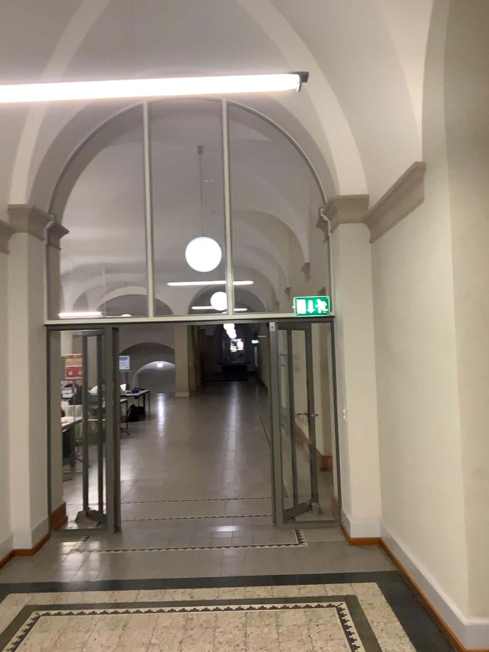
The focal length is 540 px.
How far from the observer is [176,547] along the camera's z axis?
15.8ft

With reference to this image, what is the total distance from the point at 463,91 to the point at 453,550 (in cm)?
275

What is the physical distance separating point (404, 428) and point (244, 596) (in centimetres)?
175

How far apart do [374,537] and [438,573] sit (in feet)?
4.57

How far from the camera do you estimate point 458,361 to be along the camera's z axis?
3.07m

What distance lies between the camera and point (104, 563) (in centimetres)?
456

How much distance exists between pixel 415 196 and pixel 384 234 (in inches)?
36.0

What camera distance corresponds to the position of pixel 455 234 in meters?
3.18

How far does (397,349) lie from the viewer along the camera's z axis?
447cm

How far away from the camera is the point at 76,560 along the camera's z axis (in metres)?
4.62

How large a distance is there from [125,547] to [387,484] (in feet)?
8.00

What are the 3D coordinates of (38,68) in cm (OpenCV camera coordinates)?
(-180, -219, 474)

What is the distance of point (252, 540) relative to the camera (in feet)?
16.2

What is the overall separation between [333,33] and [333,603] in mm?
4197

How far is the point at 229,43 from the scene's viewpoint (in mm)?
4699

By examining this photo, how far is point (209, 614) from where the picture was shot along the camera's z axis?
12.1ft

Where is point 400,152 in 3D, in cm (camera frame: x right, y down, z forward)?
(118, -126, 409)

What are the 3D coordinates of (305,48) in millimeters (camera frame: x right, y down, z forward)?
(527, -2293, 4582)
